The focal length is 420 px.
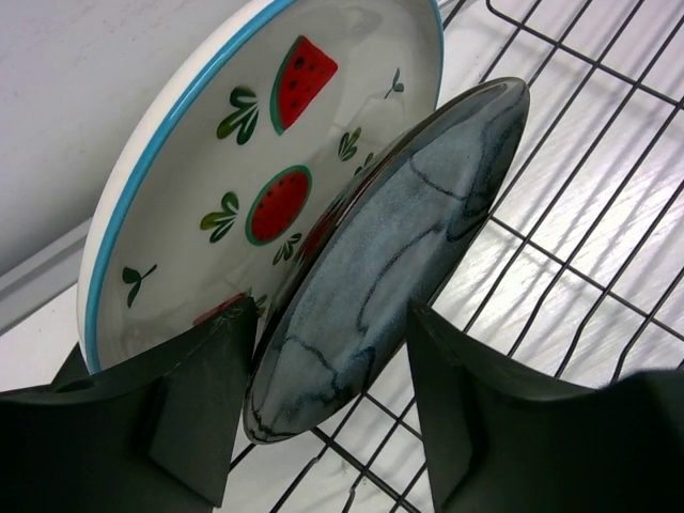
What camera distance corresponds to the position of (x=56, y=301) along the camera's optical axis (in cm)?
31.8

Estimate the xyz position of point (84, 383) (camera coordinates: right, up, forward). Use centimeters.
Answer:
(-4.9, -2.3, 7.7)

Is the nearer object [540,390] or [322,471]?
[540,390]

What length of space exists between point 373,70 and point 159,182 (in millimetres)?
110

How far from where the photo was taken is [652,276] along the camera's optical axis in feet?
0.82

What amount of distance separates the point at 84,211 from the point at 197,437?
12.65 inches

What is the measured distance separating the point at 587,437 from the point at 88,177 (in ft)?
1.19

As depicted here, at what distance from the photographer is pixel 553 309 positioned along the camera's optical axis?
25.7 cm

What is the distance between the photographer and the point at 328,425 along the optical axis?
280 mm

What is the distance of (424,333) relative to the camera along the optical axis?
0.11m

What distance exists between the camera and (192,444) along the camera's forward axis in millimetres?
91

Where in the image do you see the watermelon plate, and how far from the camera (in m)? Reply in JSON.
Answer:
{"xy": [214, 160], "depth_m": 0.131}

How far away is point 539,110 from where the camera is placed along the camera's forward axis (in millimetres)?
267

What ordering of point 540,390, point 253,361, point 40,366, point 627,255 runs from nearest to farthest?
1. point 540,390
2. point 253,361
3. point 627,255
4. point 40,366

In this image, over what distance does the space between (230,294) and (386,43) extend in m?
0.13

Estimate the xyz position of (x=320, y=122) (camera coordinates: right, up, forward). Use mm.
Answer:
(-11, 55, 170)

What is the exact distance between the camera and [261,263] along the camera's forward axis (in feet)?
0.65

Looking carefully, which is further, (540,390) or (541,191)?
(541,191)

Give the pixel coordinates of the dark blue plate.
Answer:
(406, 235)
